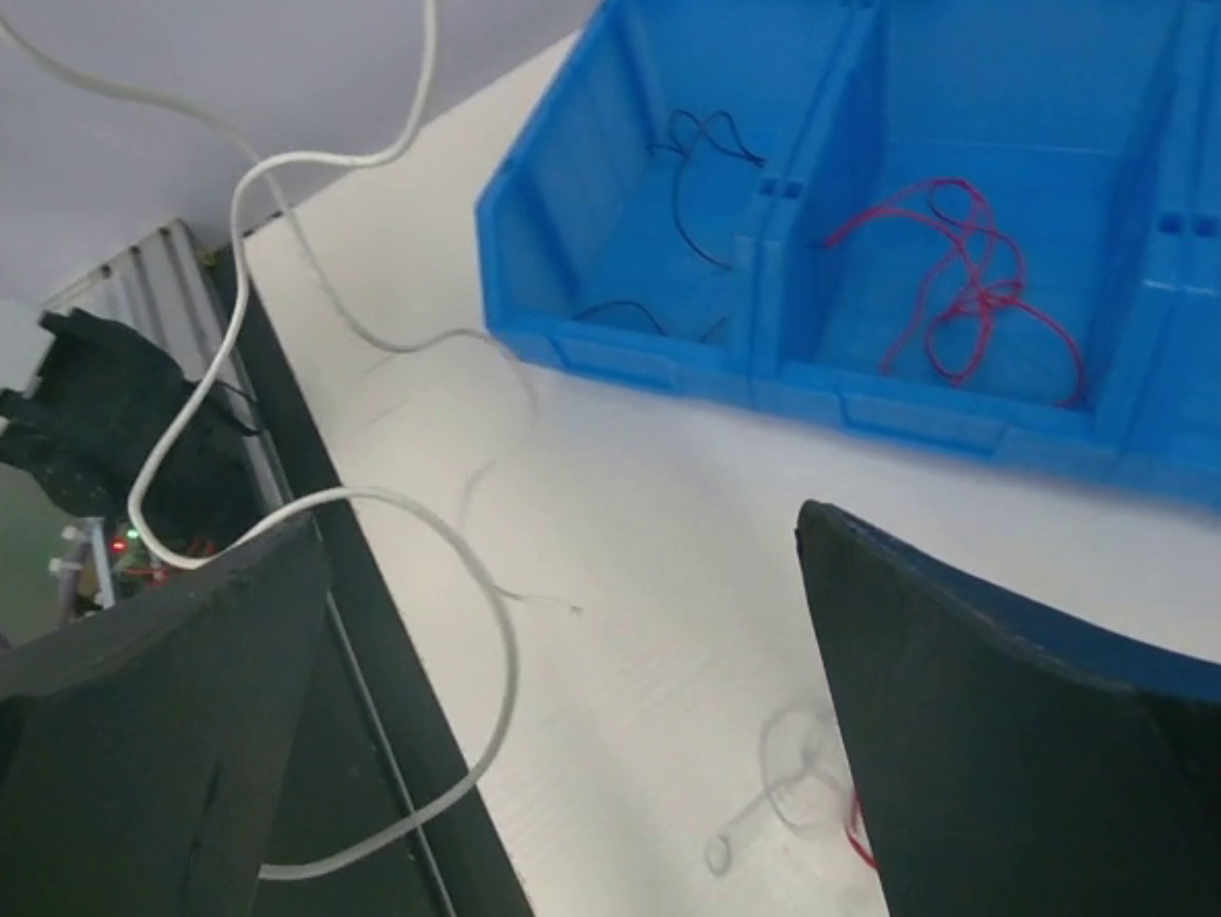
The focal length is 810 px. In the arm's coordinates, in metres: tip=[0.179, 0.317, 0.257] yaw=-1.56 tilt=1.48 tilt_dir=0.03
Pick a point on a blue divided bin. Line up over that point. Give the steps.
Blue divided bin: pixel (1052, 79)
Spot straight below the gripper: (730, 781)
Offset right in the picture ≈ 0.216 m
Offset up in the picture ≈ 0.323 m
Picture right, in the arm's axes = (cos(yaw), sin(yaw)) = (cos(-1.56), sin(-1.56)) = (0.011, -1.000)
Picture up, in the arm's axes = (-sin(yaw), cos(yaw)) = (1.000, 0.011)
Move = offset right * picture right + offset up * picture up = 0.216 * (0.011, -1.000) + 0.323 * (1.000, 0.011) = (0.325, -0.212) m
Goal = tip + move = (0.179, 0.317) + (0.325, -0.212) = (0.504, 0.105) m
Length of the move = sqrt(0.325^2 + (-0.212)^2) = 0.388 m
Lined up to begin with (within 0.02 m)? 0.388 >= 0.02, so no
